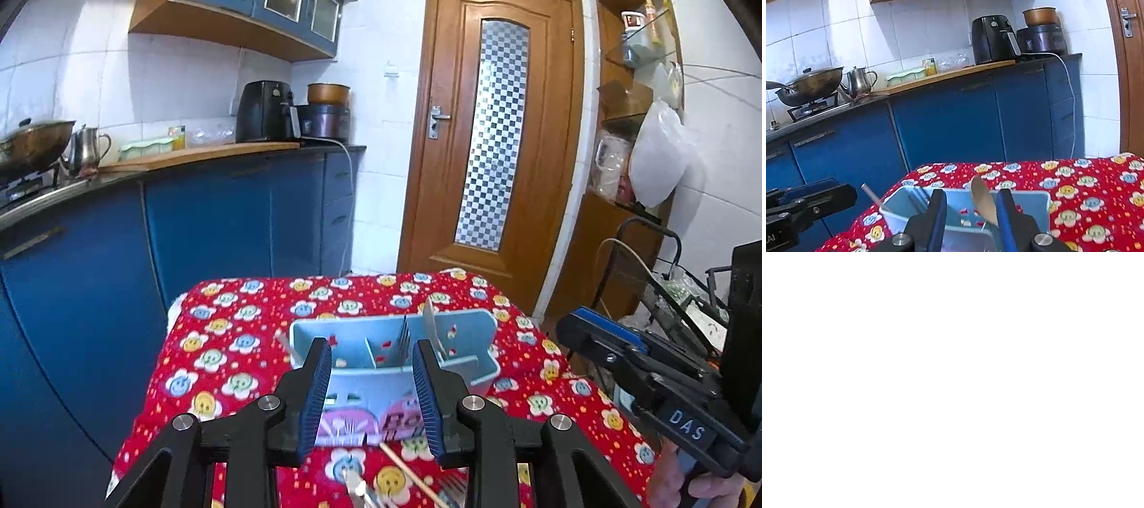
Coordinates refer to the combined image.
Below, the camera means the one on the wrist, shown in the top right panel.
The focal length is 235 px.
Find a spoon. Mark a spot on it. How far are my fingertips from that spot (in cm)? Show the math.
Where the fingertips would meet: pixel (971, 201), depth: about 12.9 cm
Spoon: pixel (984, 206), depth: about 24.1 cm
Ahead = object depth - fingertip depth = 24.1 - 12.9 = 11.2 cm
Right of the fingertips: about 1.5 cm
Down from the fingertips: about 3.7 cm
Total distance = sqrt(ahead^2 + right^2 + down^2) = sqrt(11.2^2 + 1.5^2 + 3.7^2) = 11.9 cm
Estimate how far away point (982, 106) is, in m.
1.00
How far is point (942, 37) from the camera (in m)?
1.37
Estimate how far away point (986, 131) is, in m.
1.04
